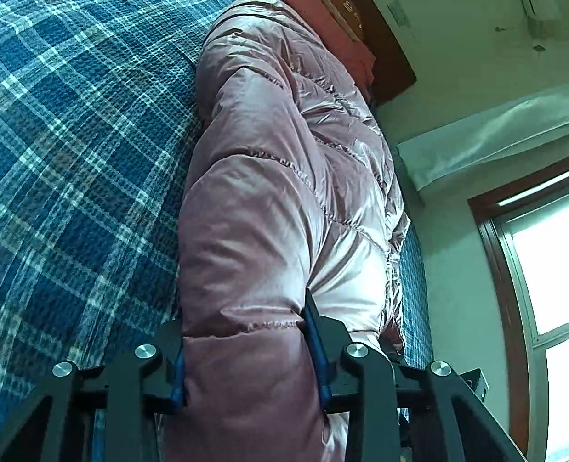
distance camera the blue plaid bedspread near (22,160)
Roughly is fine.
I'd estimate 8 centimeters.

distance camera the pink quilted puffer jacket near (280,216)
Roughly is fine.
I'd estimate 11 centimeters.

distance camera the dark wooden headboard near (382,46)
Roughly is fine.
I'd estimate 137 centimeters.

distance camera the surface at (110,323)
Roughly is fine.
I'd estimate 10 centimeters.

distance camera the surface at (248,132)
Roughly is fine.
I'd estimate 12 centimeters.

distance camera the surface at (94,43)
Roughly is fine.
I'd estimate 12 centimeters.

